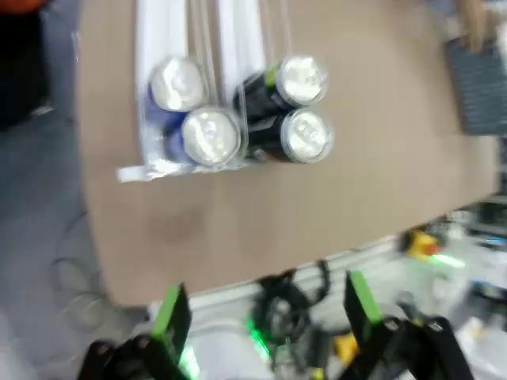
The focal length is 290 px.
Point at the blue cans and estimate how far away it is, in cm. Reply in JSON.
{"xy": [208, 134], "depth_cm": 23.5}
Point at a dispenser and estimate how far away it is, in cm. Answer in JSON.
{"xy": [163, 28], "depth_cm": 33.7}
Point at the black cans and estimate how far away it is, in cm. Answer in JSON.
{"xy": [305, 132], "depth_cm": 27.5}
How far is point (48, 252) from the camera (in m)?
1.023
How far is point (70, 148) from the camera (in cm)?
104.3
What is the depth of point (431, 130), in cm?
58.9
